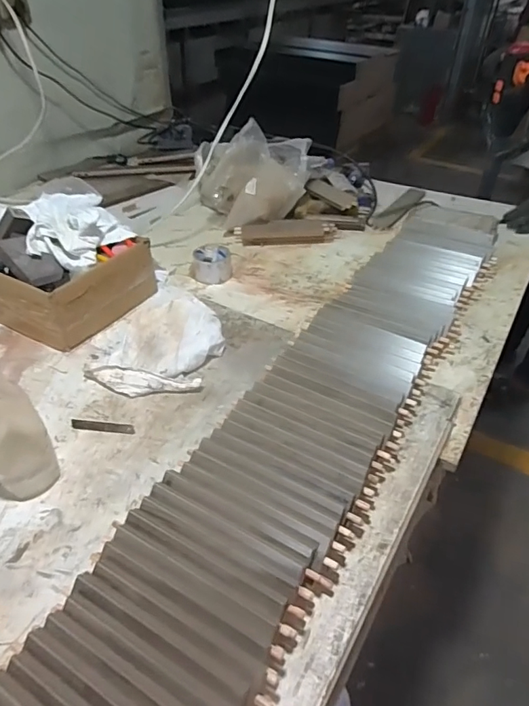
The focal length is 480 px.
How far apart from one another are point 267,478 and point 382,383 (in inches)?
9.92

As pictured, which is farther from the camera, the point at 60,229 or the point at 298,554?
the point at 60,229

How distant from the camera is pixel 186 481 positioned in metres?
0.59

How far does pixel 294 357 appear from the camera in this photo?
0.78 m

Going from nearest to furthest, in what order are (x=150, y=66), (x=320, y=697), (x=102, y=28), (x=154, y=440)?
(x=320, y=697) < (x=154, y=440) < (x=102, y=28) < (x=150, y=66)

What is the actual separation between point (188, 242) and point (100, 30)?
2.616ft

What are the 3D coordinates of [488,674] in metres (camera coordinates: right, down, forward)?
(0.597, 0.855, 1.275)

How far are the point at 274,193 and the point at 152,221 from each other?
377 millimetres

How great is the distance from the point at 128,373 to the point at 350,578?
1.507 ft

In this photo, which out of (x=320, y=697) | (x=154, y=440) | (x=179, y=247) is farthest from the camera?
(x=179, y=247)

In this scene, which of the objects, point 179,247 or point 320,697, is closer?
point 320,697

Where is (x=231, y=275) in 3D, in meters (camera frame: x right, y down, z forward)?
(-0.076, -0.180, 1.111)

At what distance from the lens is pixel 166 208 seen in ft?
4.36

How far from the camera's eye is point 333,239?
1.25 metres

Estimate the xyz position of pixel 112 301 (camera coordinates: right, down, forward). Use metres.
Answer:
(-0.289, -0.098, 0.914)

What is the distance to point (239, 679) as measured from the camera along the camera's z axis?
429 mm

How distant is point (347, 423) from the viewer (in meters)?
0.67

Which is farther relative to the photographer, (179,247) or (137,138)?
(137,138)

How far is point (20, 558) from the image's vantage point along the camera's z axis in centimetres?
57.4

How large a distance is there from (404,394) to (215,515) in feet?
1.11

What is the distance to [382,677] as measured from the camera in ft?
4.13

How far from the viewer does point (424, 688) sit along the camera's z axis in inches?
49.12

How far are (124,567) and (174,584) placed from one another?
5.7 centimetres
